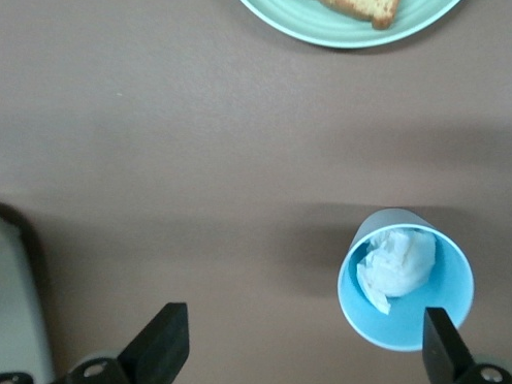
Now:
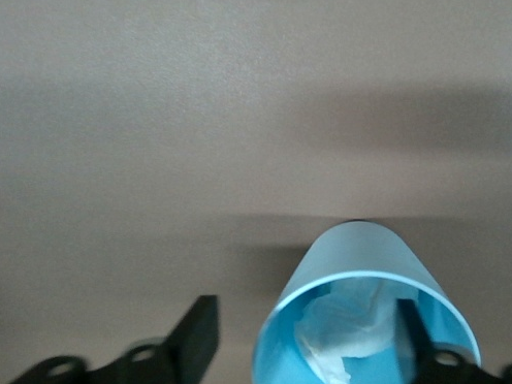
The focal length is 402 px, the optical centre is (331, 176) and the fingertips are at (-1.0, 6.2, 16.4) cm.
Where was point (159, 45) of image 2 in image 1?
[264, 89]
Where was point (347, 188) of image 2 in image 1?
[385, 186]
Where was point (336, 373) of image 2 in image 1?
[382, 301]
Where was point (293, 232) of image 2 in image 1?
[347, 215]
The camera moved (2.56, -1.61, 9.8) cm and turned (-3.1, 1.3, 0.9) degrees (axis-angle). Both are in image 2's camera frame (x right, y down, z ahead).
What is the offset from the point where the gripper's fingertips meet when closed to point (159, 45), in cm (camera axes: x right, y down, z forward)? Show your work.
In image 1: (264, 89)
Lens distortion: small
With the camera's turn undone = (264, 89) rotated by (3.1, -1.3, -0.9) degrees = (252, 67)
Shift in x = 252 − 159 = 93 px
Pixels from centre = 252 − 331 = -79 px
Depth = (focal length × move right − pixels from centre × move ahead) ÷ shift = (402 × 2.56 − (-79) × 9.8) ÷ 93 = (1029.12 − (-774.2)) ÷ 93 = 1803.32 ÷ 93 = 19.4 cm
Right of the camera = (x − centre x) × depth ÷ focal length = (159 − 331) × 19.4 ÷ 402 = -8.3 cm
Down from the camera = (y − centre y) × depth ÷ focal length = (45 − 176) × 19.4 ÷ 402 = -6.3 cm
Offset = (right, down, depth) − fingertips = (-8.3, -6.3, 19.4) − (-1.0, 6.2, 16.4) = (-7.3, -12.5, 3.0) cm
Would closing now pinch that exact spot? no
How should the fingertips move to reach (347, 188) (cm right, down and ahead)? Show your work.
In image 1: (385, 186)
Lens distortion: small
With the camera's turn undone = (385, 186) rotated by (3.1, -1.3, -0.9) degrees = (376, 163)
Shift in x = 376 − 347 = 29 px
Pixels from centre = 376 − 331 = 45 px
Depth = (focal length × move right − pixels from centre × move ahead) ÷ shift = (402 × 2.56 − 45 × 9.8) ÷ 29 = (1029.12 − 441) ÷ 29 = 588.12 ÷ 29 = 20.3 cm
Right of the camera = (x − centre x) × depth ÷ focal length = (347 − 331) × 20.3 ÷ 402 = 0.8 cm
Down from the camera = (y − centre y) × depth ÷ focal length = (188 − 176) × 20.3 ÷ 402 = 0.6 cm
Offset = (right, down, depth) − fingertips = (0.8, 0.6, 20.3) − (-1.0, 6.2, 16.4) = (1.8, -5.6, 3.9) cm
Would closing now pinch that exact spot? no
